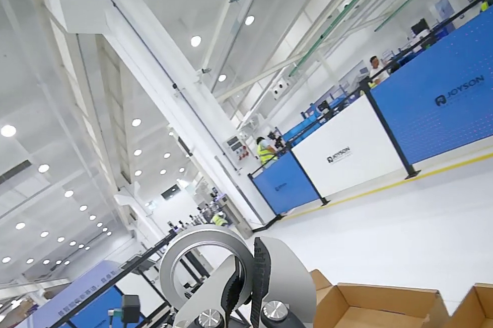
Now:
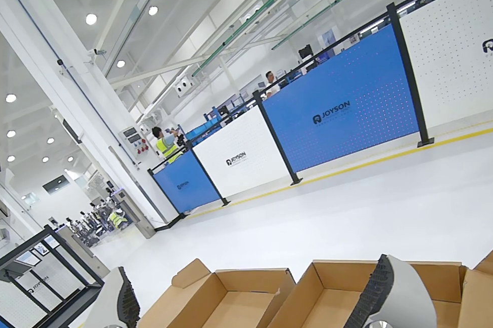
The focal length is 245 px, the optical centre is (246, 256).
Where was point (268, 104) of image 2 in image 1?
[377, 92]
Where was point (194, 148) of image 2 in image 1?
[293, 149]
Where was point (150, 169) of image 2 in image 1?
[250, 173]
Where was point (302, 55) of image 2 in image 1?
[415, 31]
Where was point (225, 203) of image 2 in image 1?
[325, 203]
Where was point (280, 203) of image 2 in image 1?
[387, 202]
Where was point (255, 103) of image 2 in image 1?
[361, 94]
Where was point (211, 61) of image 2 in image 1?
[309, 57]
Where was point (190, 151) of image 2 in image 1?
[289, 152]
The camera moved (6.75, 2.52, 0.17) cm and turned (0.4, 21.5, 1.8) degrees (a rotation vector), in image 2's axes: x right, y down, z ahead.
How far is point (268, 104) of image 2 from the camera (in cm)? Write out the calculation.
Same point in image 1: (377, 92)
Lens distortion: too large to triangulate
Estimated depth ≈ 269.9 cm
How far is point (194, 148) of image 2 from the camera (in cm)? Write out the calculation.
Same point in image 1: (293, 149)
Lens distortion: small
Corrected for the turn = (293, 149) rotated by (-0.4, -21.5, -1.8) degrees = (197, 151)
Shift in x = 197 - 194 = 3 px, too small to triangulate
Estimated depth ≈ 353.7 cm
